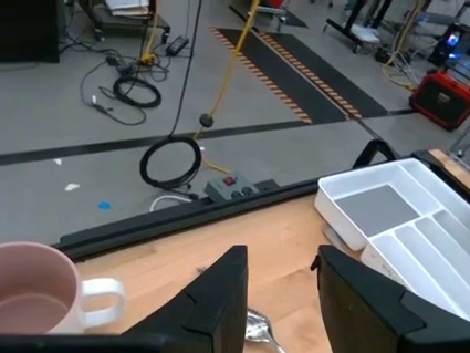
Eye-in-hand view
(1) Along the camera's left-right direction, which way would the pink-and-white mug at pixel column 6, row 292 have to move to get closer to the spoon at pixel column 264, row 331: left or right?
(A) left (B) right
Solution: (B)
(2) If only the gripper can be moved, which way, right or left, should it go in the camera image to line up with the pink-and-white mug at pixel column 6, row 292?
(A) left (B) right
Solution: (A)
